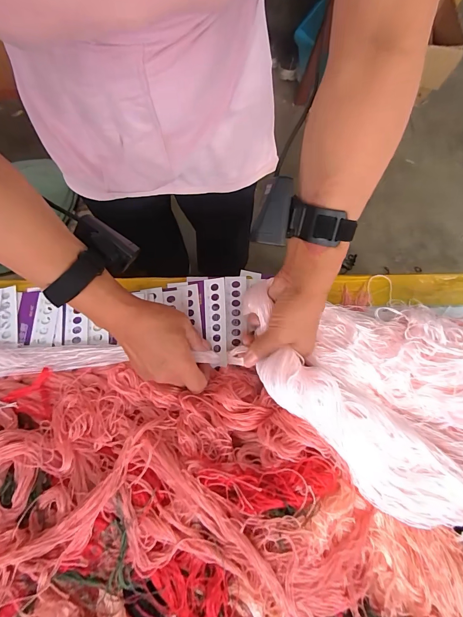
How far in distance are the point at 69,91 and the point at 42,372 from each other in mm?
328

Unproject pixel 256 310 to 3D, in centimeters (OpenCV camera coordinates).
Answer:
(2.8, -0.1, 37.6)

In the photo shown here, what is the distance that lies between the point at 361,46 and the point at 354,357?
0.32 metres

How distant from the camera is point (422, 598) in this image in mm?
392

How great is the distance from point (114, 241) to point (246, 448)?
266mm

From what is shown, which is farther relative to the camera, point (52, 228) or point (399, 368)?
point (399, 368)

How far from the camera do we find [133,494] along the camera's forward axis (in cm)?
35.9

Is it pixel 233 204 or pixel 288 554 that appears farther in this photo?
pixel 233 204

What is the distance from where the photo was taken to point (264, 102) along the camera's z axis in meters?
0.45

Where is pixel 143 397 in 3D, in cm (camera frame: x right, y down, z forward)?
(-10.7, 10.3, 39.9)

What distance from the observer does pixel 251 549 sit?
33.4cm

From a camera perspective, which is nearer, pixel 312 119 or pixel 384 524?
pixel 312 119

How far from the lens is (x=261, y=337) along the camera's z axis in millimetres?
365

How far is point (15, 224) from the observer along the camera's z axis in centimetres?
26.2

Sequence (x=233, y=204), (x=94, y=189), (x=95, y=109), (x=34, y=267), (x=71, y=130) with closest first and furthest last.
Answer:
1. (x=34, y=267)
2. (x=95, y=109)
3. (x=71, y=130)
4. (x=94, y=189)
5. (x=233, y=204)

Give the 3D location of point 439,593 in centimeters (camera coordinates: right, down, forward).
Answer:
(21.5, 29.1, 38.4)

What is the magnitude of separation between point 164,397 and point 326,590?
0.781 feet

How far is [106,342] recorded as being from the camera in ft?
1.40

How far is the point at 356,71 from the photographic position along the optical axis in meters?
0.24

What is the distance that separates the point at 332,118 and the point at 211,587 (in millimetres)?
449

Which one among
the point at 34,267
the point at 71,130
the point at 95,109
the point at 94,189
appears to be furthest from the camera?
the point at 94,189

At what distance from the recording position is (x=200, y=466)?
1.183 ft

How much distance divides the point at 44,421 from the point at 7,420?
0.134ft
